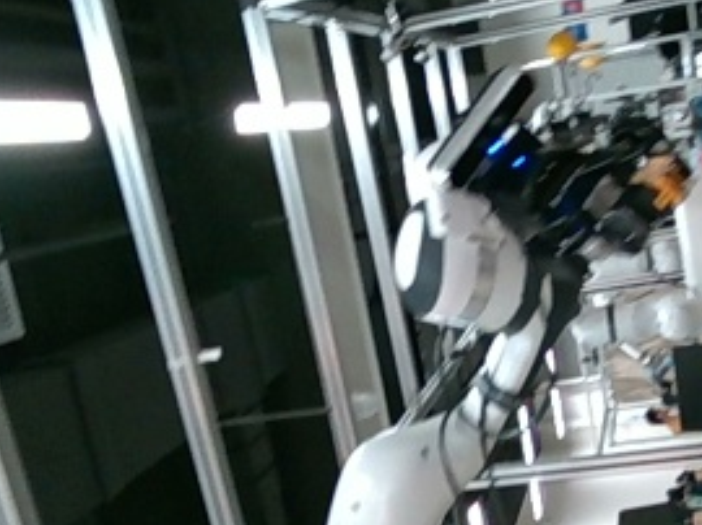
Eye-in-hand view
How far from the camera would you say the surface at (x=113, y=105) is? Tell me briefly. Roughly 1.67 metres.
distance camera the surface at (x=157, y=222)
Answer in a sentence. The depth is 1.70 metres.
I'm wondering how far the surface at (x=115, y=136) is from the surface at (x=448, y=398). Tell me briefly. Around 0.94 metres.
Ranking the surface at (x=526, y=367) and the surface at (x=448, y=398) by distance from the camera, which comes out farther? Answer in a sentence. The surface at (x=448, y=398) lies farther out.
